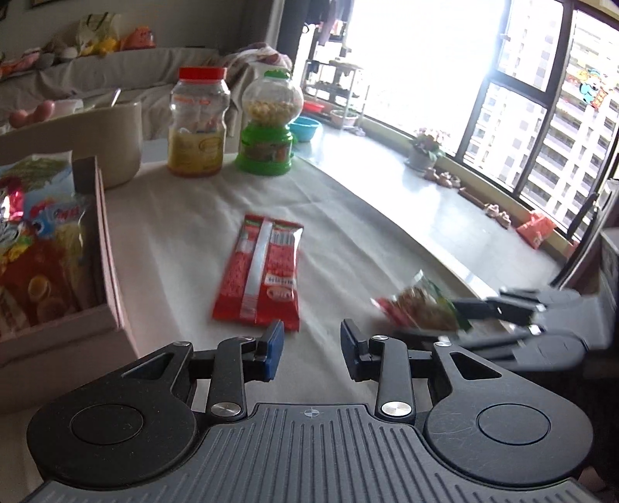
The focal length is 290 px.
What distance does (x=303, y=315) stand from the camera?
22.1 cm

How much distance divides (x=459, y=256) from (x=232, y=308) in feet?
5.111

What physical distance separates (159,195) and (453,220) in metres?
1.934

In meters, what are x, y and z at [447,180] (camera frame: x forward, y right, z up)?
(2.330, 1.220, 0.667)

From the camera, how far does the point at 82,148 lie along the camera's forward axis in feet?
0.771

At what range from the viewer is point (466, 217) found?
193.9 centimetres

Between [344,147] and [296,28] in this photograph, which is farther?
[344,147]

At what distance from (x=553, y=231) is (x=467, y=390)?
266.4 cm

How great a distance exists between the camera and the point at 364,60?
273.1 cm

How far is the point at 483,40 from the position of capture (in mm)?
1751

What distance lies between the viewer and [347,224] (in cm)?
33.9

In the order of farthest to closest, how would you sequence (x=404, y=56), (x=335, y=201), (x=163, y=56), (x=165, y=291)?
(x=404, y=56), (x=163, y=56), (x=335, y=201), (x=165, y=291)

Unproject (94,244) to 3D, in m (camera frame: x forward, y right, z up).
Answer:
(0.154, -0.144, 0.007)

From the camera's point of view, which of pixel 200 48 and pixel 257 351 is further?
pixel 200 48

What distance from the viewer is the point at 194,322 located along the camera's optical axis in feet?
0.630

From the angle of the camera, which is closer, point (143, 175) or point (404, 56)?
point (143, 175)

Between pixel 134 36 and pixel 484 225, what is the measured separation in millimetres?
2850

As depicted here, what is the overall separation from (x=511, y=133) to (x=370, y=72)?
1689mm

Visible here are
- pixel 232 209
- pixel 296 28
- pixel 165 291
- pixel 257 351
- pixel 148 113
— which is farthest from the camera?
pixel 296 28

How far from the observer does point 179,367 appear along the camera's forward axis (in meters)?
0.076

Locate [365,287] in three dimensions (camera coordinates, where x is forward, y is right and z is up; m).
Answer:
(0.262, 0.049, -0.029)

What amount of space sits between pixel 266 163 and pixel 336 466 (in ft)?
1.303

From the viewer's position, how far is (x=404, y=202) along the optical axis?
185.8 centimetres
